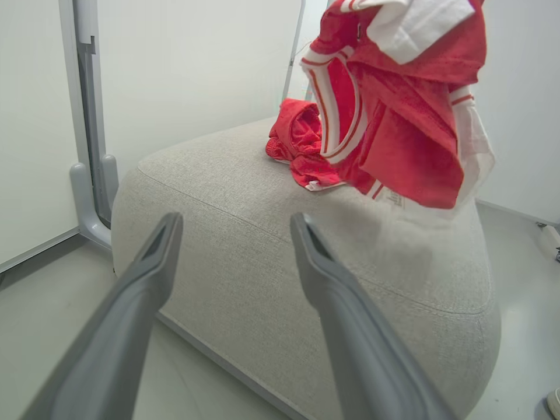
(1) What distance separates the spot at pixel (276,199) from the camera? No need to be exact.
Solution: It's about 37 cm away.
(2) Depth comparison between the spot at pixel (381,232) and the spot at pixel (112,128): which is farther?
Solution: The more distant is the spot at pixel (112,128).
(3) Next, the distance between the spot at pixel (276,199) and the spot at pixel (210,269). No need to be exact.
Solution: 13 cm or so.
